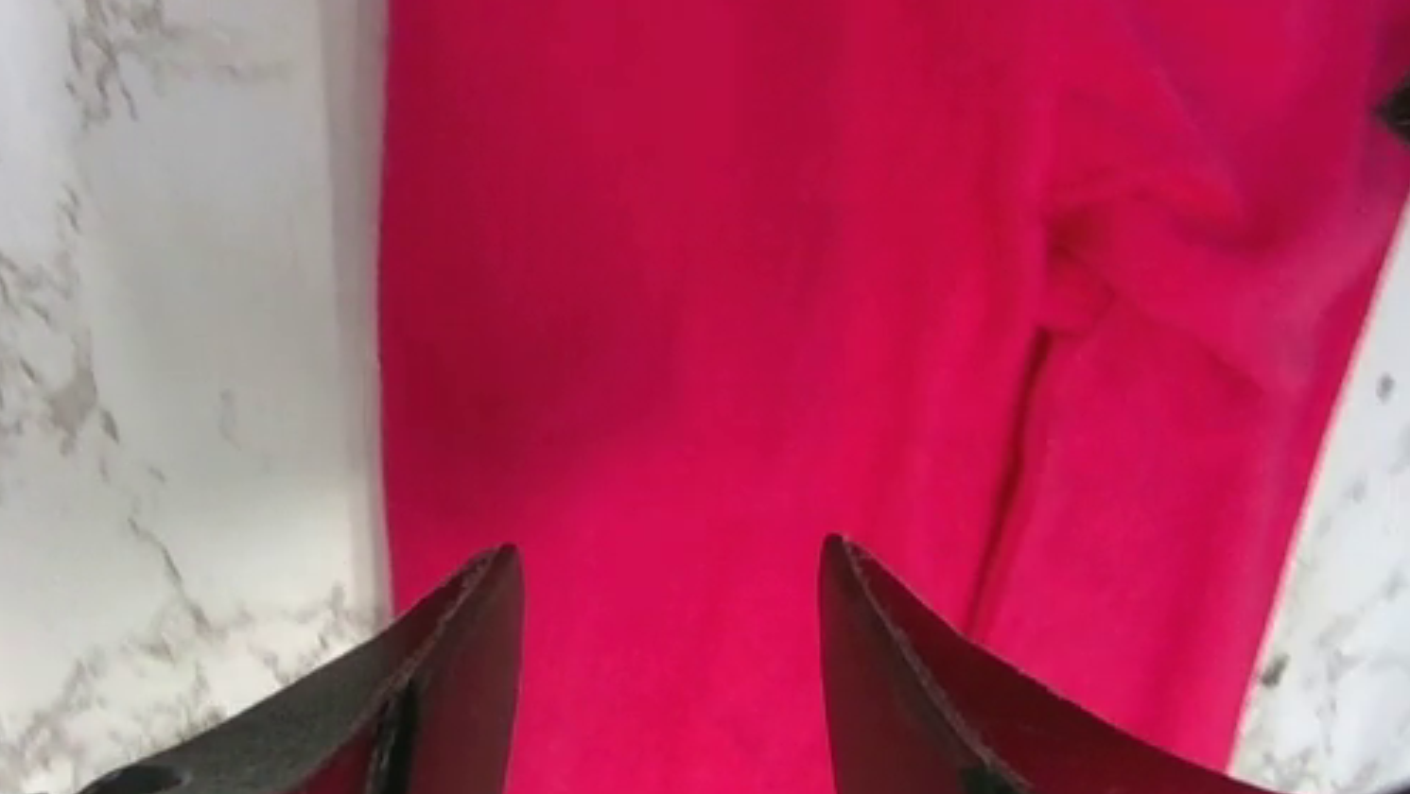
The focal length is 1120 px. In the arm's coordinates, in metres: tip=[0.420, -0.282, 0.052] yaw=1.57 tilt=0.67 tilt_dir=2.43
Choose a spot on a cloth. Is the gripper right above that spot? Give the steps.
Cloth: at (892, 165)
Spot straight below the gripper: (576, 485)
Gap right in the image ≈ 0.055 m
Gap up in the image ≈ 0.046 m
Image right, in the arm's axes = (cos(yaw), sin(yaw)) = (cos(1.57), sin(1.57)) = (0.001, 1.000)
Image up, in the arm's axes = (-sin(yaw), cos(yaw)) = (-1.000, 0.001)
Move = gap right * image right + gap up * image up = 0.055 * (0.001, 1.000) + 0.046 * (-1.000, 0.001) = (-0.046, 0.055) m
New position = tip + move = (0.420, -0.282) + (-0.046, 0.055) = (0.374, -0.227) m
Length of the move = sqrt((-0.046)^2 + 0.055^2) = 0.072 m
Lined up (within 0.02 m)? 0.072 >= 0.02, so no
